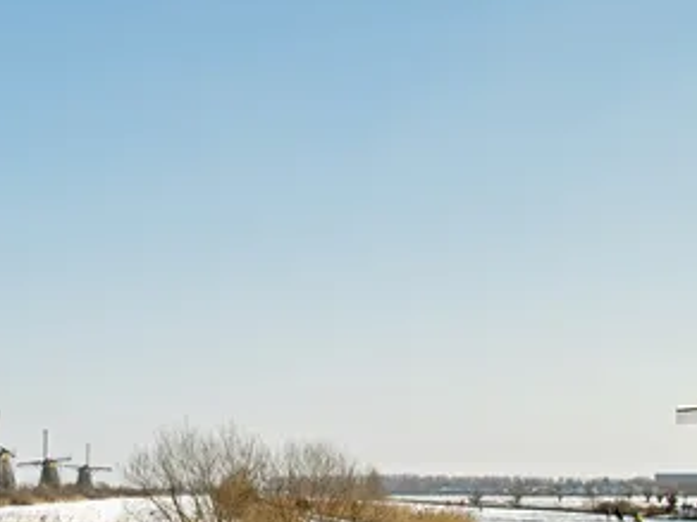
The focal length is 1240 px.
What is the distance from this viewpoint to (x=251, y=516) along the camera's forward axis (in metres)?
37.0

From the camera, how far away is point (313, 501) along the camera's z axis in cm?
3844

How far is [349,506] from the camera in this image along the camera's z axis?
38.7 m

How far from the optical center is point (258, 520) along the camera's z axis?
37045 millimetres

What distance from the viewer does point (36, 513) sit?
75.2m
